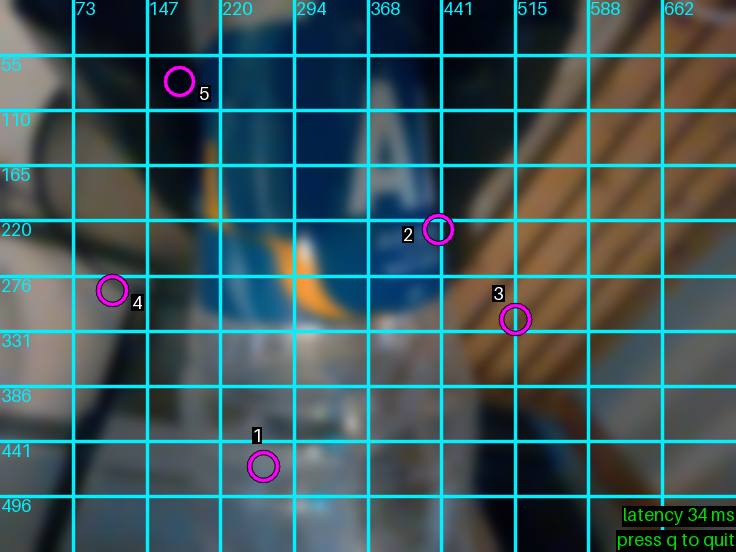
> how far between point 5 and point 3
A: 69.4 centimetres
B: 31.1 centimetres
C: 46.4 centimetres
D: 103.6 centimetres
A
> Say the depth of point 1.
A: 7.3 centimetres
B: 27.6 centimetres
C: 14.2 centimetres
A
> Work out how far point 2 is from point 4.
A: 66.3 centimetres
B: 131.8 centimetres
A
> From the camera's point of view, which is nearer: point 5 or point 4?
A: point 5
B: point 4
A
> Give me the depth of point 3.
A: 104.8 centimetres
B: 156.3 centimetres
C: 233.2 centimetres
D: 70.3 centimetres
D
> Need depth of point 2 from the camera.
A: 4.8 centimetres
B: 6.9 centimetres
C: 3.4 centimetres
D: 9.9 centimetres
B
